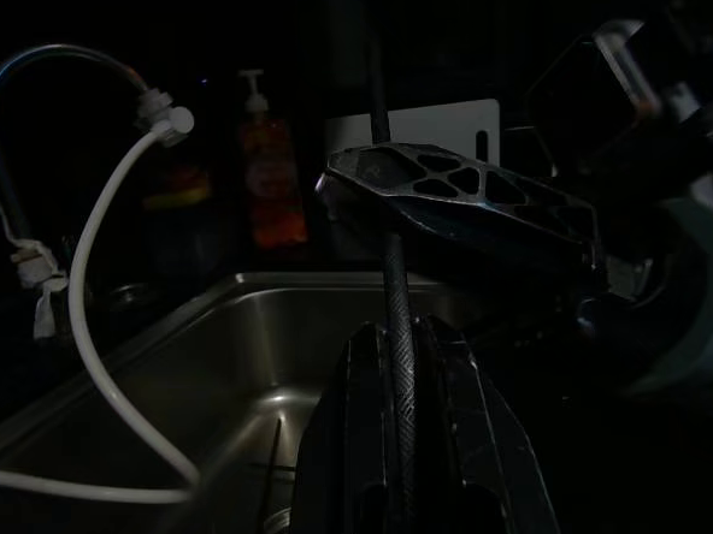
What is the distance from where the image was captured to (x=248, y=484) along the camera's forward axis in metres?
0.568

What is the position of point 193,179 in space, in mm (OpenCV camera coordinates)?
(-222, -119, 672)

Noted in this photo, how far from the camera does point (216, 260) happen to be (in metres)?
0.719

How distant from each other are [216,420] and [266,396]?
0.088 metres

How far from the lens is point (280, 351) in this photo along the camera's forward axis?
2.255ft

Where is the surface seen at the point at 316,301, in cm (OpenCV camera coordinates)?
(-5.3, 4.5, 64.4)

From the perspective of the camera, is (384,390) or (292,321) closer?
(384,390)

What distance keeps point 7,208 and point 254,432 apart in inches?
14.94

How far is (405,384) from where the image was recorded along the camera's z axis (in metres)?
0.086

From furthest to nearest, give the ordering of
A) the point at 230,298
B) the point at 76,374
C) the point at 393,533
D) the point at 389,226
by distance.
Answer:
1. the point at 230,298
2. the point at 76,374
3. the point at 389,226
4. the point at 393,533

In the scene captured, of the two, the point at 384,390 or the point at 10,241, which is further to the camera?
the point at 10,241

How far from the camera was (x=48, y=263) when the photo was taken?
18.28 inches

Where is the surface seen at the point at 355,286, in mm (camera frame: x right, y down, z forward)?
(-1, 25, 617)

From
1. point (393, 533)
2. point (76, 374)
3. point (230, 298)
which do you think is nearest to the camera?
point (393, 533)

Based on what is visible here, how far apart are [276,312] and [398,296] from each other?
58.5cm

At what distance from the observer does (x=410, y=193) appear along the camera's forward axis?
10.2 cm

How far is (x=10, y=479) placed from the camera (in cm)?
35.0

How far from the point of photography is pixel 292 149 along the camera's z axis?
736mm

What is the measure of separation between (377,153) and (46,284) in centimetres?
45.7

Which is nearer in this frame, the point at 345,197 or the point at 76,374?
the point at 345,197

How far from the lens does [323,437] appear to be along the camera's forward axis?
7.4cm

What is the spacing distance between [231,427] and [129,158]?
1.179 ft
